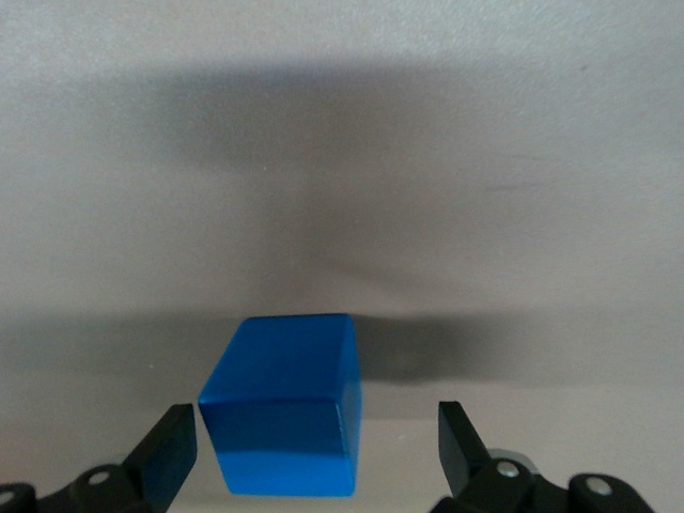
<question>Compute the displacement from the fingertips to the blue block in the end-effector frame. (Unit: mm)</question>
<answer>10 mm left, 18 mm up, 27 mm back</answer>
